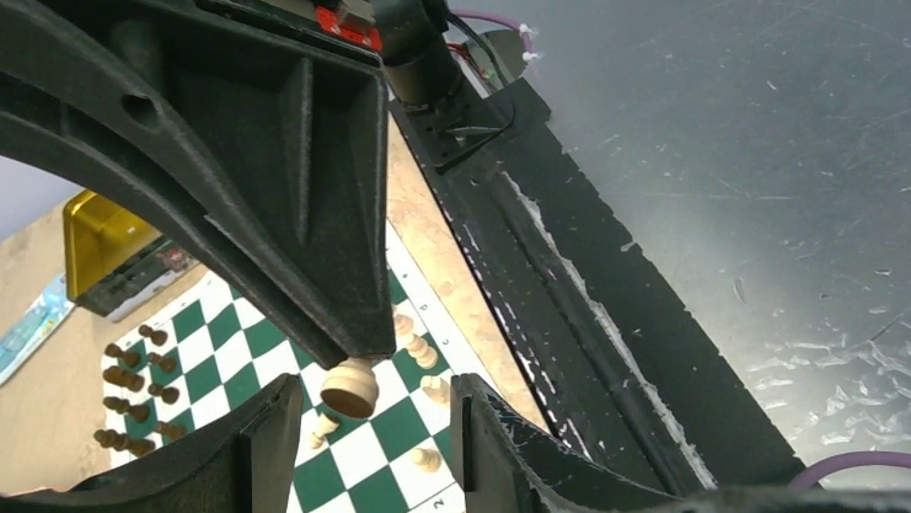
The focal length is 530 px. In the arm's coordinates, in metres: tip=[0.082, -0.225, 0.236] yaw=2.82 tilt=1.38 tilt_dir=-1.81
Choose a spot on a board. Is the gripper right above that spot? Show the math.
Board: pixel (368, 505)
Going straight down, the gripper lands at: (382, 389)
Error right in the picture ~ -0.122 m
Error up in the picture ~ 0.010 m (measured in the arm's xy plane; from this camera angle, the point appears below the landing spot)
Picture right, in the arm's axes = (cos(yaw), sin(yaw)) = (cos(2.82), sin(2.82)) = (-0.949, 0.316)
Picture up, in the arm's axes = (-sin(yaw), cos(yaw)) = (-0.316, -0.949)
Move = error right * picture right + error up * picture up = -0.122 * (-0.949, 0.316) + 0.010 * (-0.316, -0.949) = (0.113, -0.048) m
Goal = tip + move = (0.082, -0.225) + (0.113, -0.048) = (0.195, -0.273) m
Length of the move = sqrt(0.113**2 + (-0.048)**2) = 0.123 m
Lined up (within 0.02 m)? 0.123 >= 0.02, so no
